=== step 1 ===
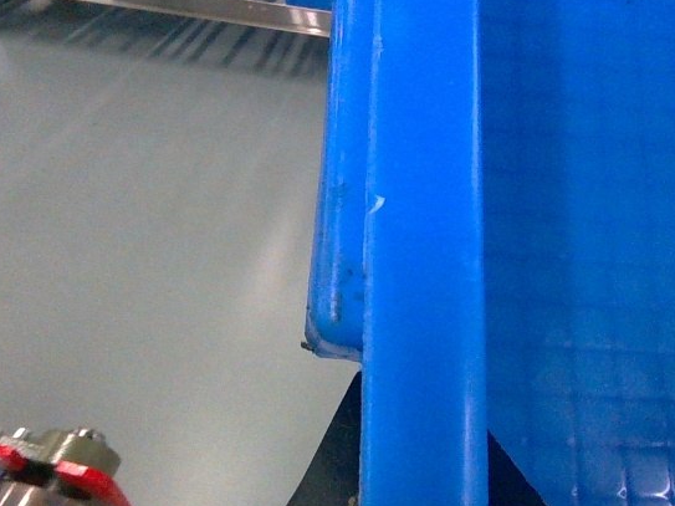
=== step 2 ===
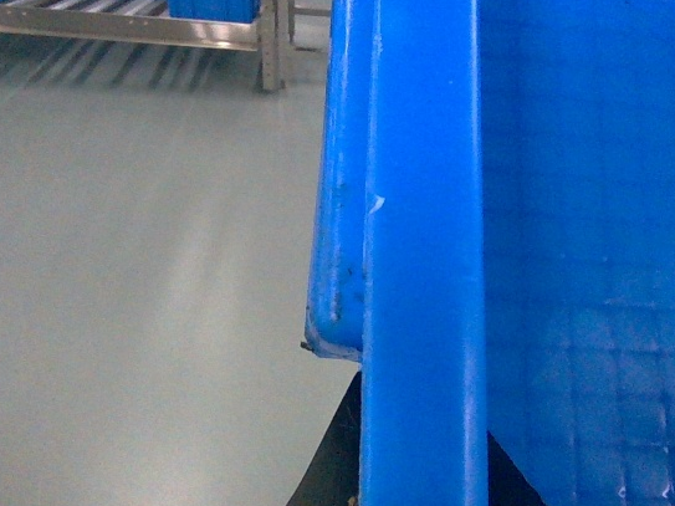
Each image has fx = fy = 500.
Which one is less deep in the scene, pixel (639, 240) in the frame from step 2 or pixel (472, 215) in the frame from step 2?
pixel (472, 215) in the frame from step 2
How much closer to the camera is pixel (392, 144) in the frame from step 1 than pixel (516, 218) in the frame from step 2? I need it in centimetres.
16.9
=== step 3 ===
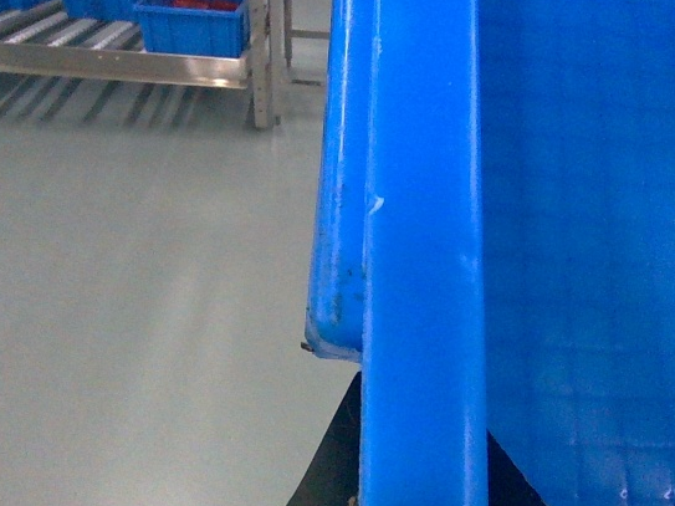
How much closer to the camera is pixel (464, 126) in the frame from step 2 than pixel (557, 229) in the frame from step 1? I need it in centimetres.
16.6
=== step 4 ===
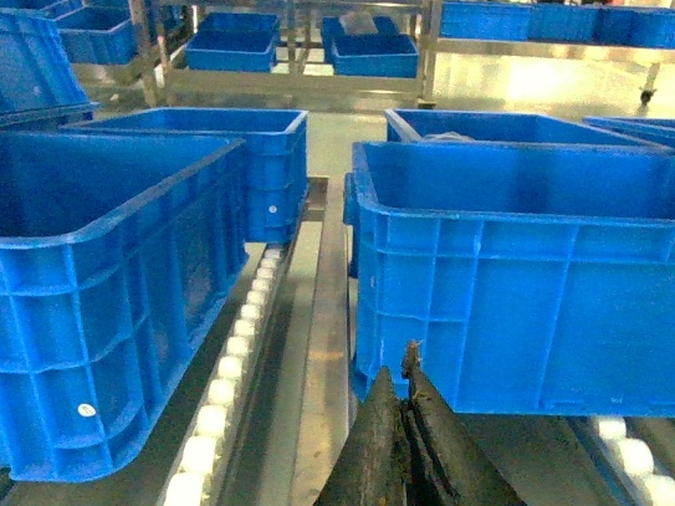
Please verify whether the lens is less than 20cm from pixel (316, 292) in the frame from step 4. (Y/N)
N
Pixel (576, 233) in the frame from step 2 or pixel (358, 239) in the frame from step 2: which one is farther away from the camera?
pixel (576, 233) in the frame from step 2
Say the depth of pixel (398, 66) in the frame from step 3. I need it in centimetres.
7.4
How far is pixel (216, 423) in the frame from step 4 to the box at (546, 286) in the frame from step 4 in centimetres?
26.7
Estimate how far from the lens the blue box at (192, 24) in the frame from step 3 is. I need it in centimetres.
171.7
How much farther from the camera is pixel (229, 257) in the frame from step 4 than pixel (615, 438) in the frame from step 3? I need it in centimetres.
37.2
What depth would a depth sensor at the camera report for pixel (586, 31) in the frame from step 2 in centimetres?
26.1
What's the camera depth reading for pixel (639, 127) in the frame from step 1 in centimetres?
25.3
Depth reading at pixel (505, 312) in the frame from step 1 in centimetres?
22.5
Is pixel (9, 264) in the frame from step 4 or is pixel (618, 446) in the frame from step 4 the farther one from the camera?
pixel (618, 446) in the frame from step 4
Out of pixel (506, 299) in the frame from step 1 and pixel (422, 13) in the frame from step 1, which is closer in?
pixel (422, 13) in the frame from step 1
